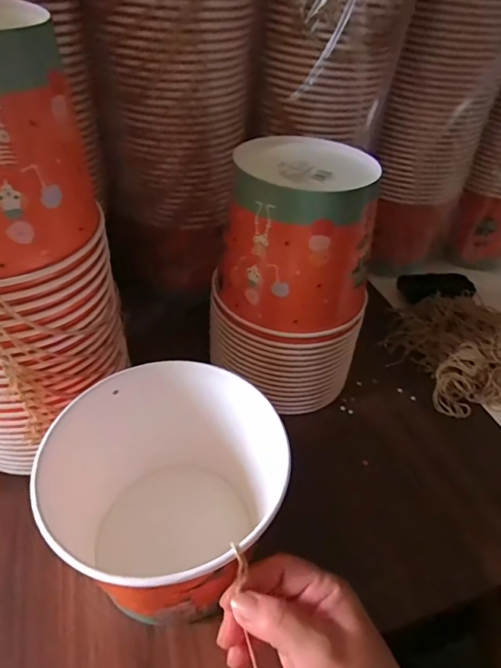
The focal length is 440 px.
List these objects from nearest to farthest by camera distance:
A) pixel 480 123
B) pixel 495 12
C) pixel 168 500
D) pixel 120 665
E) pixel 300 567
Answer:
pixel 300 567 < pixel 120 665 < pixel 168 500 < pixel 495 12 < pixel 480 123

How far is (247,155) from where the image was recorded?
40.7 cm

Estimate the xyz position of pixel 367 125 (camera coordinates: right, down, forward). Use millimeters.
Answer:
(133, -239, 507)

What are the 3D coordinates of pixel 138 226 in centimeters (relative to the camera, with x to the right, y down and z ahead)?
(-14.7, -14.1, 58.0)

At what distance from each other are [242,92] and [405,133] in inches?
8.52

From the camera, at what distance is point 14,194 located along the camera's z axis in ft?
0.873

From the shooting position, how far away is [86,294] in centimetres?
35.0

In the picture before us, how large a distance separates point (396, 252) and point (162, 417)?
497 millimetres

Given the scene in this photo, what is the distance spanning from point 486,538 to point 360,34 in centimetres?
50.2

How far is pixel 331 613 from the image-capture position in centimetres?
25.3

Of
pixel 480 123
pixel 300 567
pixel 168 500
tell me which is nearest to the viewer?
pixel 300 567

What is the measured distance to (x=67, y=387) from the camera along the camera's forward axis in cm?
36.6

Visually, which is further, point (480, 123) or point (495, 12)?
point (480, 123)

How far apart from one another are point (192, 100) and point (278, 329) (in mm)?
244

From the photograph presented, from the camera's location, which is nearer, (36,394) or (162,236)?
(36,394)

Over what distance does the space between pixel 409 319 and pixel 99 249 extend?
44.3 centimetres

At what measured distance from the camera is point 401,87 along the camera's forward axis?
526 millimetres

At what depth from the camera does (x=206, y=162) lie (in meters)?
0.484

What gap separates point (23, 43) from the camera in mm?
266

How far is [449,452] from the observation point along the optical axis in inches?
18.94

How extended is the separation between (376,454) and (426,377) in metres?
0.125

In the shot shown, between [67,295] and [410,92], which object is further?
[410,92]

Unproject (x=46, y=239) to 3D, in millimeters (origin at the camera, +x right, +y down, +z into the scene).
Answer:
(-135, -63, 294)
